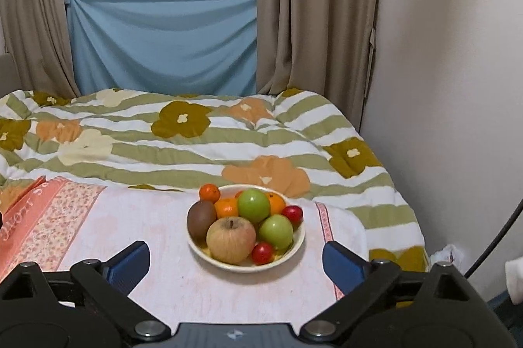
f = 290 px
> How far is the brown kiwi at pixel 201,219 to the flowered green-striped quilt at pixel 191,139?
67.1 centimeters
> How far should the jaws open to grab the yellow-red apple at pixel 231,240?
7.2 centimeters
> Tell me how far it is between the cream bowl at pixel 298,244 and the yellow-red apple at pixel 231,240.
10.9 centimeters
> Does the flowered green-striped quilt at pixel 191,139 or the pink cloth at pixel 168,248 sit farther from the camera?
The flowered green-striped quilt
